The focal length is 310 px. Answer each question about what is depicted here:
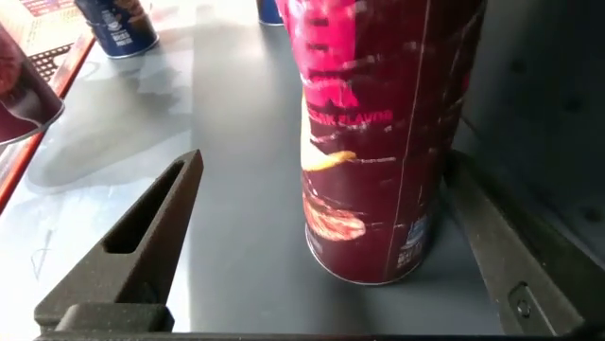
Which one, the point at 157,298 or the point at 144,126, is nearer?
the point at 157,298

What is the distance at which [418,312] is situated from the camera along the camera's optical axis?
5.98 inches

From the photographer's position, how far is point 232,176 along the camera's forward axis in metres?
0.227

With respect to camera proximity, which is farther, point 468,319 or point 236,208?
point 236,208

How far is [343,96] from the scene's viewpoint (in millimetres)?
85

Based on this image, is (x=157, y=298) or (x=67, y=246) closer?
(x=157, y=298)

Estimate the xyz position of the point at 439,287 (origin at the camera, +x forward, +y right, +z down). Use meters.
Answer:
(0.159, 0.072, 0.061)

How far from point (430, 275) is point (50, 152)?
0.306 metres

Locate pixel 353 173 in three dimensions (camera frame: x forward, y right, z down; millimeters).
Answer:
(105, 18, 2)

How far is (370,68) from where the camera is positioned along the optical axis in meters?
0.078

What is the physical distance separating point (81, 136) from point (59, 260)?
127 mm

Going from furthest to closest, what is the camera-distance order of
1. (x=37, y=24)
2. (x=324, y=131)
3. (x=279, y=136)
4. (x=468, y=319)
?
(x=37, y=24), (x=279, y=136), (x=468, y=319), (x=324, y=131)

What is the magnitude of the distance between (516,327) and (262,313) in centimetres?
11.5

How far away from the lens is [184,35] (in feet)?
1.271

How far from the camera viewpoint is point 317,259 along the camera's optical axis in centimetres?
17.5

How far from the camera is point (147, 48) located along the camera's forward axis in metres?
0.370

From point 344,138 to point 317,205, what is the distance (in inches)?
1.61

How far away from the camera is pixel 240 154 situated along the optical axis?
0.241m

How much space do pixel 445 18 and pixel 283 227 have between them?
0.487 feet

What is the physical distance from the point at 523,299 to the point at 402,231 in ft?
0.173

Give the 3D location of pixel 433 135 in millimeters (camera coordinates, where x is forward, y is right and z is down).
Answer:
(95, 41, -10)

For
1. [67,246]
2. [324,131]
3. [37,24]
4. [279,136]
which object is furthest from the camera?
[37,24]

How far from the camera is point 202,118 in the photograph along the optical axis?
0.901 ft
